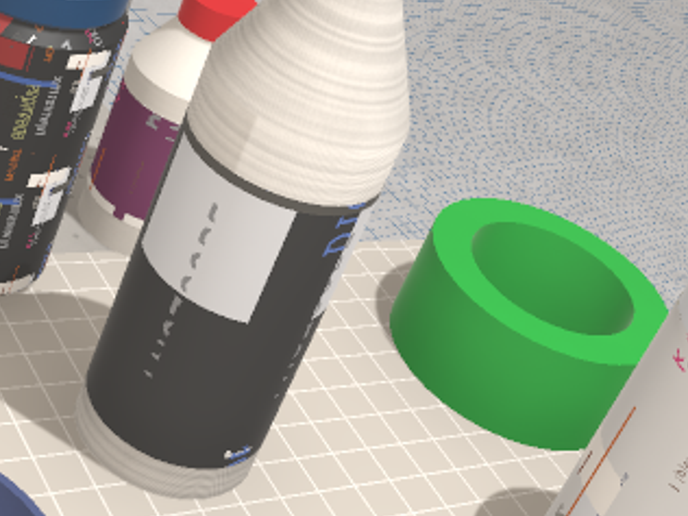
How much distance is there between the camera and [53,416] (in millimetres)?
535

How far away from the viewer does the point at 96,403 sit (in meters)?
0.52

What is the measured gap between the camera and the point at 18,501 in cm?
44.7

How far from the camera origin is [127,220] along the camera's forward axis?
620 mm

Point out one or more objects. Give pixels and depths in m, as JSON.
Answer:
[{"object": "bottle", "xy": [258, 210], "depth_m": 0.460}]

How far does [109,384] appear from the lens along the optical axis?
51.4cm

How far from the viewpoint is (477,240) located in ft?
2.19

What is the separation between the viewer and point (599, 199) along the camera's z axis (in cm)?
291.7

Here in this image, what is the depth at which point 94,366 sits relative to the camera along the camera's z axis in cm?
52.5
